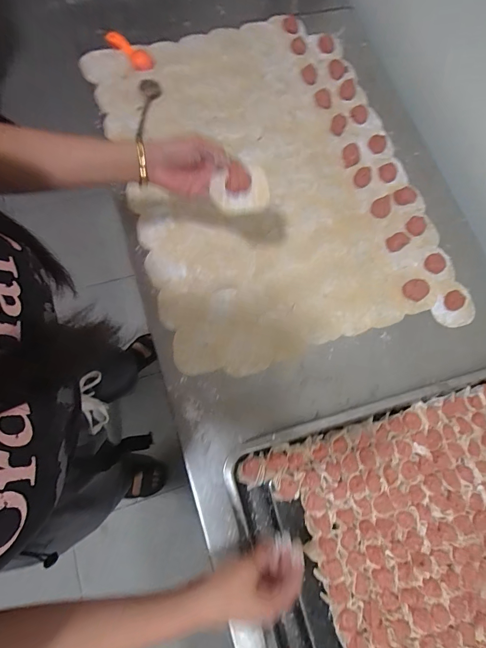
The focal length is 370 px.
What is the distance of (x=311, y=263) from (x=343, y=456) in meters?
0.31

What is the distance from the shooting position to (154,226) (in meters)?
0.63

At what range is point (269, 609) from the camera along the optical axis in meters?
0.37

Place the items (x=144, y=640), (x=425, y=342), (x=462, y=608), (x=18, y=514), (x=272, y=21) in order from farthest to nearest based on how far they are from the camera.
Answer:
(x=272, y=21) > (x=425, y=342) > (x=462, y=608) > (x=144, y=640) > (x=18, y=514)

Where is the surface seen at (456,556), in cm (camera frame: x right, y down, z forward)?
(28.3, 30.8, 49.1)

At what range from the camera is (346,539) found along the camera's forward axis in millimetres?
491

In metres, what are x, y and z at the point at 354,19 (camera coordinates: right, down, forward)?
(0.233, -0.638, 0.778)

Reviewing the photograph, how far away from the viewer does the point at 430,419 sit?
54.3 cm

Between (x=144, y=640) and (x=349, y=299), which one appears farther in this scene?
(x=349, y=299)

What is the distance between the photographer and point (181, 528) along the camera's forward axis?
1176 mm

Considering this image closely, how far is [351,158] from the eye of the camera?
0.69 metres

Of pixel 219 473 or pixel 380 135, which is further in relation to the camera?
pixel 380 135

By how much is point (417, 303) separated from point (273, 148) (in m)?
0.39

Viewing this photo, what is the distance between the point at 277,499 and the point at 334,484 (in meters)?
0.08

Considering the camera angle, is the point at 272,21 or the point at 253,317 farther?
the point at 272,21

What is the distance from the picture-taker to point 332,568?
0.48 m

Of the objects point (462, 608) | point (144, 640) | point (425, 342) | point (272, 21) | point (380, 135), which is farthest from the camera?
point (272, 21)

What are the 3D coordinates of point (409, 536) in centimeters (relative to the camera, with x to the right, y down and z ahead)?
(22.3, 28.4, 49.6)

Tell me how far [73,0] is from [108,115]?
30.5cm

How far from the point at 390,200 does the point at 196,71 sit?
0.46 meters

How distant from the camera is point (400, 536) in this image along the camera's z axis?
1.625ft

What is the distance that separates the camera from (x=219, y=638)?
108.8cm

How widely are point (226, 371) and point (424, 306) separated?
1.154 feet
